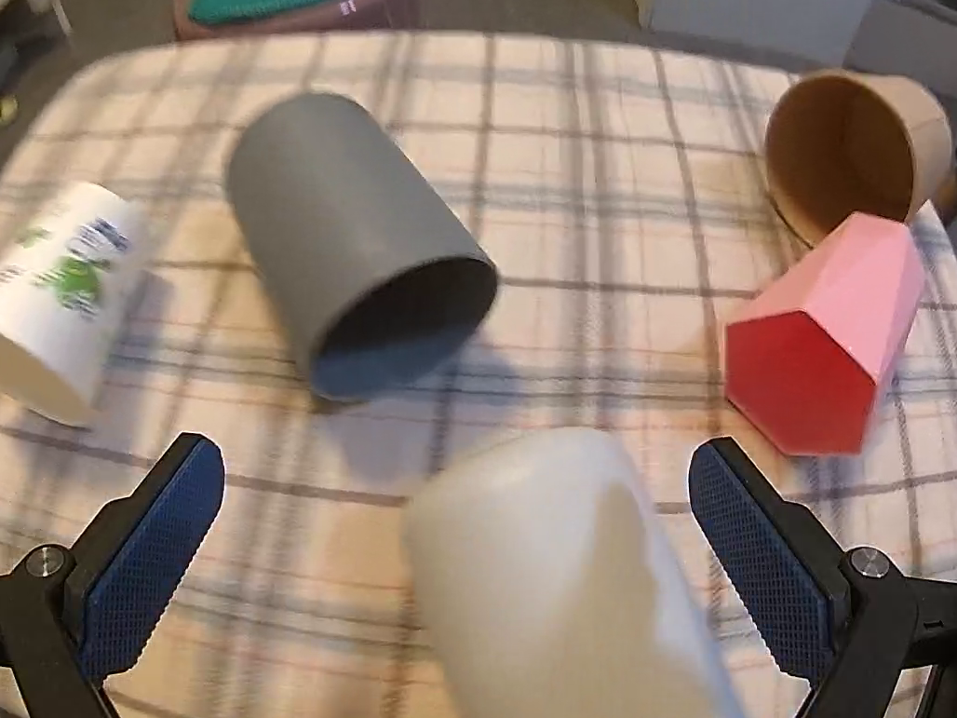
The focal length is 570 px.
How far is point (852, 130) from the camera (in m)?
0.261
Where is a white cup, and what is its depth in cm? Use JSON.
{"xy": [37, 328], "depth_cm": 15.4}
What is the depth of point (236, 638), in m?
0.155
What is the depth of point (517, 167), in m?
0.272
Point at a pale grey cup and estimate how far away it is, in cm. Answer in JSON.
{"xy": [389, 248], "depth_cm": 16.0}
